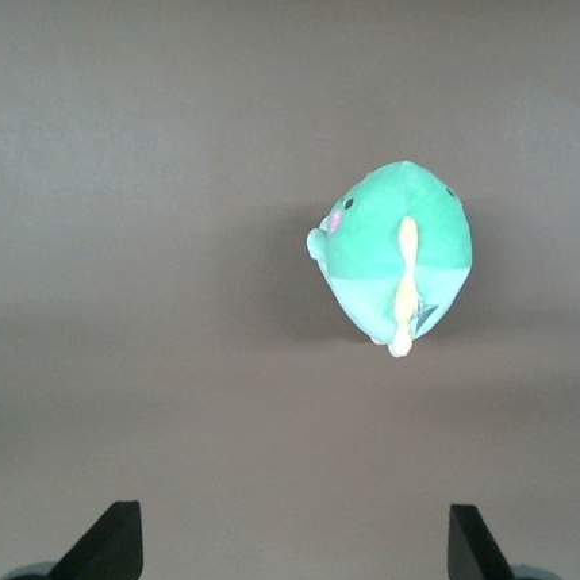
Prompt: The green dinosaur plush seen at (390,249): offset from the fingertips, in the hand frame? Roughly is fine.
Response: 0.05 metres right; 0.09 metres up; 0.18 metres forward

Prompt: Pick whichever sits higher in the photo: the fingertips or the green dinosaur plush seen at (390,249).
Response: the green dinosaur plush seen at (390,249)

